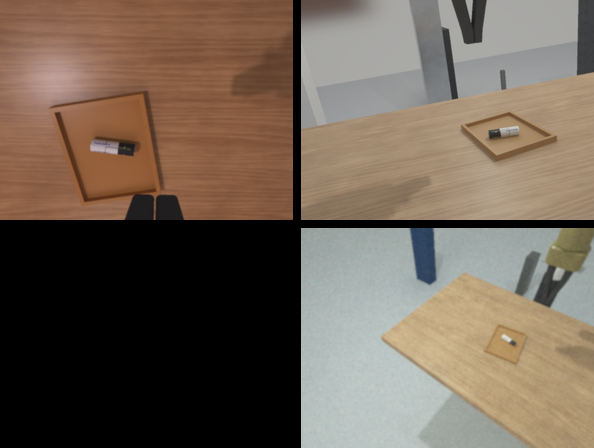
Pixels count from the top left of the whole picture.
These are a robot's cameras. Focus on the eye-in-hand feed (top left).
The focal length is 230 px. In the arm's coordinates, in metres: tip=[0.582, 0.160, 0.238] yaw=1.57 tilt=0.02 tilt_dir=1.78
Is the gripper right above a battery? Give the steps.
Battery: pixel (112, 147)
Going straight down, the gripper lands at: (153, 108)
Gap right in the image ≈ -0.046 m
Gap up in the image ≈ -0.042 m
Image right, in the arm's axes = (cos(yaw), sin(yaw)) = (cos(1.57), sin(1.57)) = (0.001, 1.000)
Image up, in the arm's axes = (-sin(yaw), cos(yaw)) = (-1.000, 0.001)
Move = gap right · image right + gap up · image up = -0.046 · (0.001, 1.000) + (-0.042) · (-1.000, 0.001) = (0.042, -0.046) m
Goal = tip + move = (0.582, 0.160) + (0.042, -0.046) = (0.624, 0.114) m
Distance to move = √(0.042² + (-0.046)²) = 0.062 m
Lined up (within 0.02 m)? 0.062 ≥ 0.02, so no
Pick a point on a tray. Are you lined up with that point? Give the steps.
Tray: pixel (107, 169)
Going straight down, the gripper lands at: (153, 108)
Gap right in the image ≈ -0.057 m
Gap up in the image ≈ -0.078 m
Image right, in the arm's axes = (cos(yaw), sin(yaw)) = (cos(1.57), sin(1.57)) = (0.001, 1.000)
Image up, in the arm's axes = (-sin(yaw), cos(yaw)) = (-1.000, 0.001)
Move = gap right · image right + gap up · image up = -0.057 · (0.001, 1.000) + (-0.078) · (-1.000, 0.001) = (0.078, -0.057) m
Goal = tip + move = (0.582, 0.160) + (0.078, -0.057) = (0.660, 0.103) m
Distance to move = √(0.078² + (-0.057)²) = 0.097 m
Lined up (within 0.02 m)? 0.097 ≥ 0.02, so no
